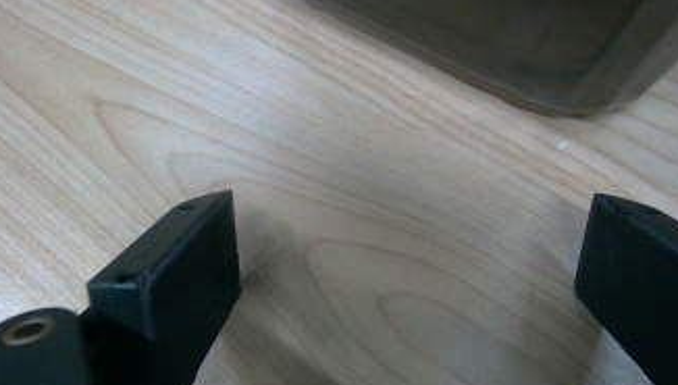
- front-most of the spot at 7,217, the spot at 562,383: spot at 562,383
- the spot at 323,217 observed depth (cm): 11.1
- the spot at 53,194 to the spot at 583,327 dist (cm): 13.1
- the spot at 454,279 depth value (cm): 10.1
- the spot at 323,217–the spot at 7,217 distance (cm): 7.8
